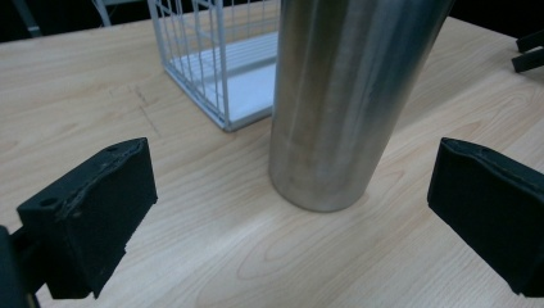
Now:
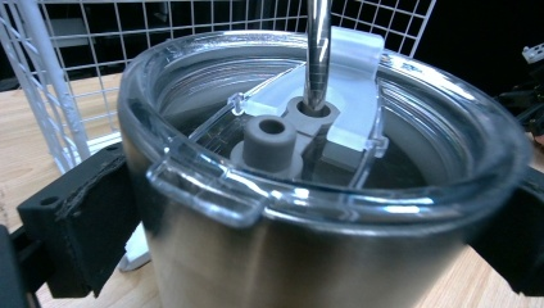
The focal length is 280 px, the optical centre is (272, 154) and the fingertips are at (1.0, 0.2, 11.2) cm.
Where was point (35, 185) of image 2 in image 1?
[155, 83]
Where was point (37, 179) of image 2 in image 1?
[156, 80]
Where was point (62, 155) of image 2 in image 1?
[172, 64]
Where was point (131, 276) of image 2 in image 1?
[230, 135]
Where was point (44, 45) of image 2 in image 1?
out of view
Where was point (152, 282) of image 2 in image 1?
[243, 139]
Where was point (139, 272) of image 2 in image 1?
[235, 133]
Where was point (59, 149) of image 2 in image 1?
[170, 59]
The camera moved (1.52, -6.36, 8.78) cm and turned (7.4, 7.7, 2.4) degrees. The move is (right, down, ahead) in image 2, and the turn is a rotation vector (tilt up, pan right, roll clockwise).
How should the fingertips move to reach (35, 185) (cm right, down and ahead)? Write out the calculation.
Same point in image 1: (155, 83)
Lens distortion: small
Without the rotation = (155, 83) rotated by (-7.4, -7.7, -2.4) degrees = (109, 123)
Disparity in x = 109 - 35 = 74 px
Pixels from centre = 109 - 272 = -163 px
Depth = (focal length * move right - pixels from centre * move ahead) / disparity = (280 * 1.52 - (-163) * 8.78) / 74 = (425.6 - (-1431.14)) / 74 = 1856.74 / 74 = 25.1 cm
Right of the camera: about -21.5 cm
Down from the camera: about 2.8 cm
Offset = (right, down, depth) - fingertips = (-21.5, 2.8, 25.1) - (1.0, 0.2, 11.2) = (-22.5, 2.6, 13.9) cm
Between the fingers? no
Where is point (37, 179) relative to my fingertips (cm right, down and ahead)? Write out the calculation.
Same point in image 1: (156, 80)
Lens distortion: small
Without the rotation = (156, 80) rotated by (-7.4, -7.7, -2.4) degrees = (110, 120)
Disparity in x = 110 - 37 = 73 px
Pixels from centre = 110 - 272 = -162 px
Depth = (focal length * move right - pixels from centre * move ahead) / disparity = (280 * 1.52 - (-162) * 8.78) / 73 = (425.6 - (-1422.36)) / 73 = 1847.96 / 73 = 25.3 cm
Right of the camera: about -21.5 cm
Down from the camera: about 2.3 cm
Offset = (right, down, depth) - fingertips = (-21.5, 2.3, 25.3) - (1.0, 0.2, 11.2) = (-22.5, 2.1, 14.1) cm
Between the fingers? no
